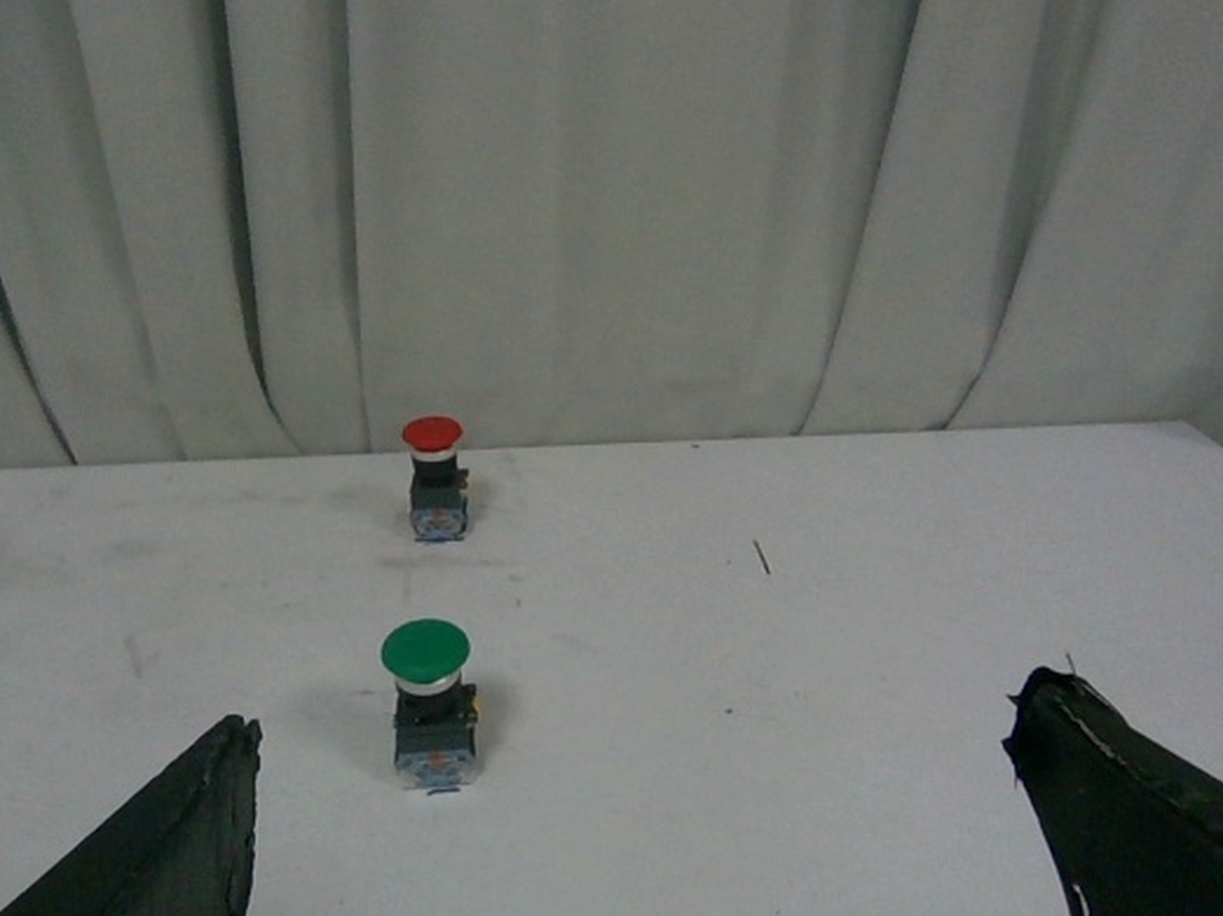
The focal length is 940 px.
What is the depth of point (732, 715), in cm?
47.0
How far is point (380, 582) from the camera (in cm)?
57.8
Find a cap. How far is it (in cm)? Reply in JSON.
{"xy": [422, 652], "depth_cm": 39.9}
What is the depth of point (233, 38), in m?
0.538
